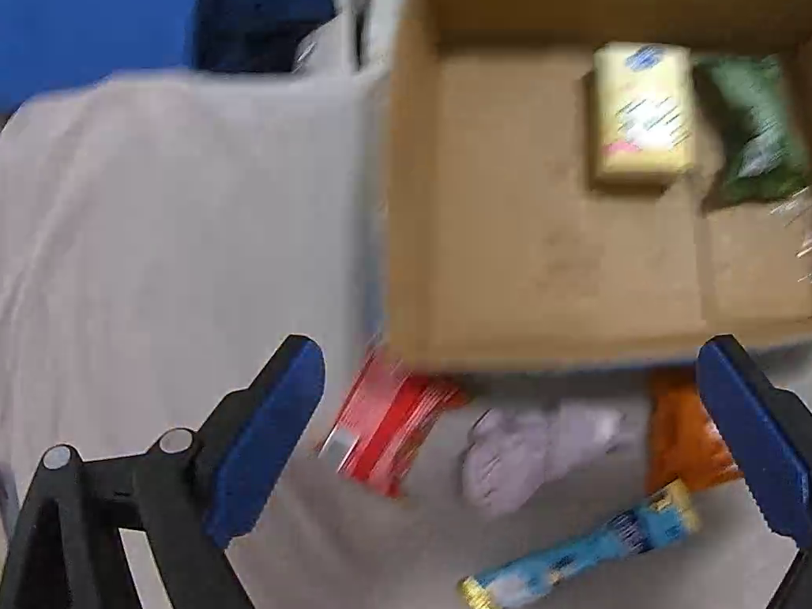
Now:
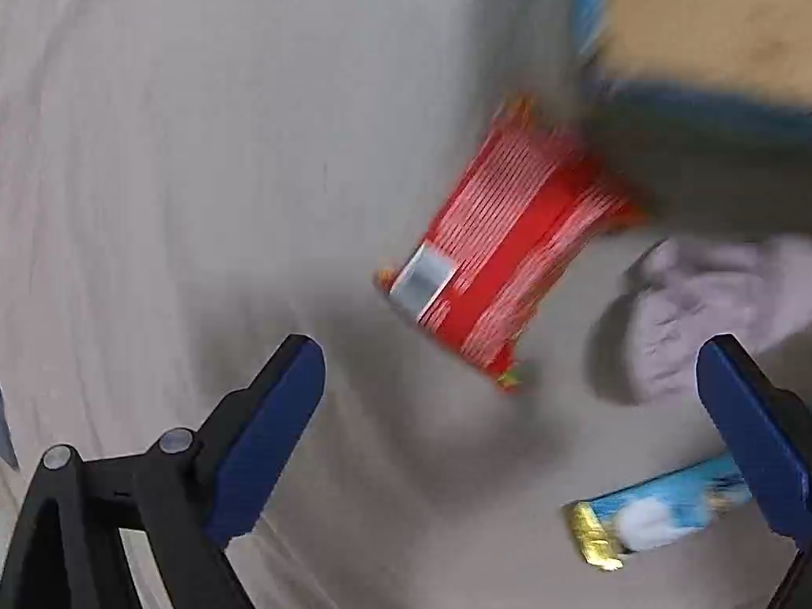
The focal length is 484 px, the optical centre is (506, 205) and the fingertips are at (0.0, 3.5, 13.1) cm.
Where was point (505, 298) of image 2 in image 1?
[386, 455]
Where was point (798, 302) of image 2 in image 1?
[576, 448]
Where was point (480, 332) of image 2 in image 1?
[375, 475]
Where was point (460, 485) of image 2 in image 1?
[384, 569]
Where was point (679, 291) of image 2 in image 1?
[494, 446]
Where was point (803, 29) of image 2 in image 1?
[592, 243]
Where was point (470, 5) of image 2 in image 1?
[350, 252]
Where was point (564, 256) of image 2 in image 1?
[421, 428]
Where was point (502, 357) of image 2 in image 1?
[392, 489]
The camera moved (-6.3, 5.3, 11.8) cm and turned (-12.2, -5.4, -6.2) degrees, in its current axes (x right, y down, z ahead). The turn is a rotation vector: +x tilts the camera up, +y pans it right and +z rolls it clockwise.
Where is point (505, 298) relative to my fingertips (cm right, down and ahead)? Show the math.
In image 1: (386, 455)
Lens distortion: too large to triangulate
Depth by eye ≈ 20.3 cm
Right of the camera = (x − centre x) × depth / focal length = (505 − 506) × 20.3 / 484 = 0.0 cm
Down from the camera = (y − centre y) × depth / focal length = (298 − 205) × 20.3 / 484 = 3.9 cm
From the fingertips = (right, down, depth) − fingertips = (0.0, 3.9, 20.3) − (0.0, 3.5, 13.1) = (0.0, 0.4, 7.2) cm
Is that point where the fingertips would close? no
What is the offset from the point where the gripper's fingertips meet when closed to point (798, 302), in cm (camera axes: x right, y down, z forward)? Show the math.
In image 1: (576, 448)
Lens distortion: too large to triangulate
Depth by eye ≈ 16.9 cm
Right of the camera ≈ 12.0 cm
Down from the camera ≈ 4.0 cm
From the fingertips = (right, down, depth) − fingertips = (12.0, 4.0, 16.9) − (0.0, 3.5, 13.1) = (12.0, 0.5, 3.8) cm
Is that point where the fingertips would close? no
